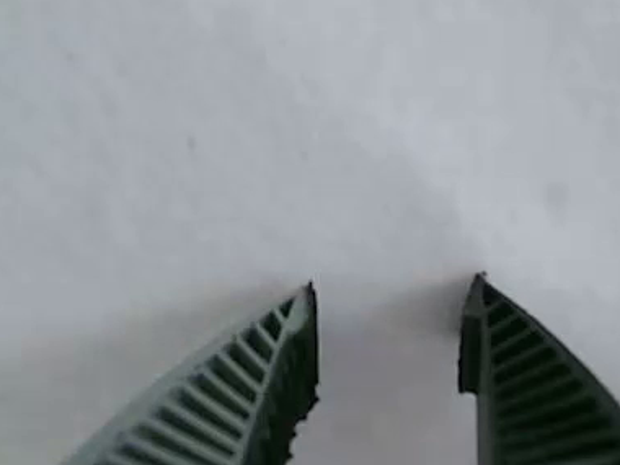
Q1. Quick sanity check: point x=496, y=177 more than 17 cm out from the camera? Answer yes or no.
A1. No

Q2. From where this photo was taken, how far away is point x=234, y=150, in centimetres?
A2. 12.5 cm

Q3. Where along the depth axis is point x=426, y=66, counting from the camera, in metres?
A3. 0.120 m

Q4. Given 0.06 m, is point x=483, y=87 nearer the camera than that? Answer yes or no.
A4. No

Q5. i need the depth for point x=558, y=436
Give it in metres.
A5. 0.086 m

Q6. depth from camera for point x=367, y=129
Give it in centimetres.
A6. 12.3 cm

